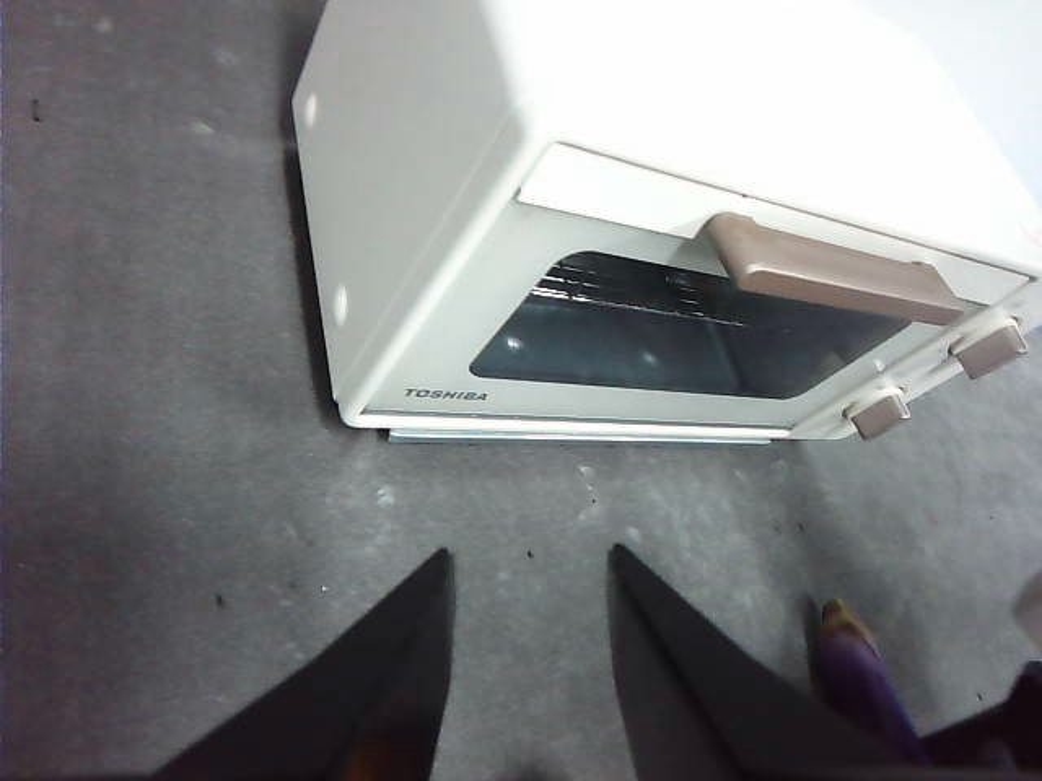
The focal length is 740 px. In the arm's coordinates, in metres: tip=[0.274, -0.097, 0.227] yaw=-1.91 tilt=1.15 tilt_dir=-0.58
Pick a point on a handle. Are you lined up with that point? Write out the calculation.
Handle: pixel (769, 261)
Going straight down, the gripper lands: below the picture
Offset right in the picture ≈ 0.091 m
Offset up in the picture ≈ 0.138 m
Picture right, in the arm's axes = (cos(yaw), sin(yaw)) = (cos(-1.91), sin(-1.91)) = (-0.333, -0.943)
Picture up, in the arm's axes = (-sin(yaw), cos(yaw)) = (0.943, -0.333)
Move = offset right × picture right + offset up × picture up = 0.091 × (-0.333, -0.943) + 0.138 × (0.943, -0.333) = (0.100, -0.132) m
Goal = tip + move = (0.274, -0.097) + (0.100, -0.132) = (0.374, -0.229) m
Distance to move = √(0.100² + (-0.132)²) = 0.166 m
Lined up (within 0.02 m)? 0.166 ≥ 0.02, so no
